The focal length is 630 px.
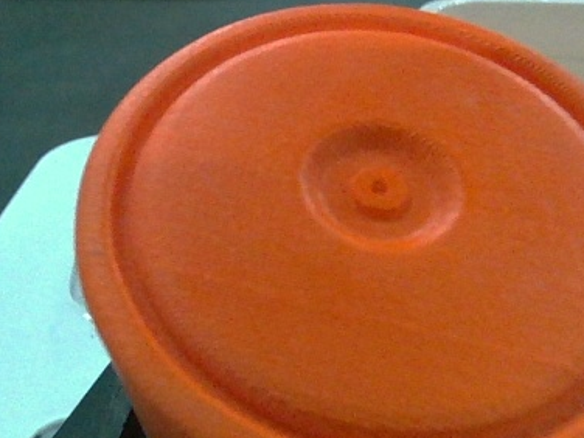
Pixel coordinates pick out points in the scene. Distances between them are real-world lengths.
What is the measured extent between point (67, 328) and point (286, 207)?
0.333 meters

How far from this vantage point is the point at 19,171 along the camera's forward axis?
525 millimetres

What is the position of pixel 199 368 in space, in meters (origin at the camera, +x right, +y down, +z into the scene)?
(-0.009, 0.014, 0.057)

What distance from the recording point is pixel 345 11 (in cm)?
6.6

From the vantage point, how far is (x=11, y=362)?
33.4 centimetres

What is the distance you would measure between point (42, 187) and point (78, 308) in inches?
6.30

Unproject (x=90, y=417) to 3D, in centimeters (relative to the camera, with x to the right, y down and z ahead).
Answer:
(-2.3, 2.3, 7.2)

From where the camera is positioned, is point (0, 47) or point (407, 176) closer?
point (407, 176)

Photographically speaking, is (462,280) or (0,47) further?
(0,47)

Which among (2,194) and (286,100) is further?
(2,194)

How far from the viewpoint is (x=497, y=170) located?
0.203 feet

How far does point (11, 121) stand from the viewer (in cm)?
61.0

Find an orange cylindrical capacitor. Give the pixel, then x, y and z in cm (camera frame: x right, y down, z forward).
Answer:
(387, 266), at (0.9, 0.4, 6.0)

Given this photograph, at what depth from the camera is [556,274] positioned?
0.060 m

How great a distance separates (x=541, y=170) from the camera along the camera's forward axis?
0.062 metres

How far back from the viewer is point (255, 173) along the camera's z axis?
60 mm

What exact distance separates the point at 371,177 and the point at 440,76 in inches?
0.50
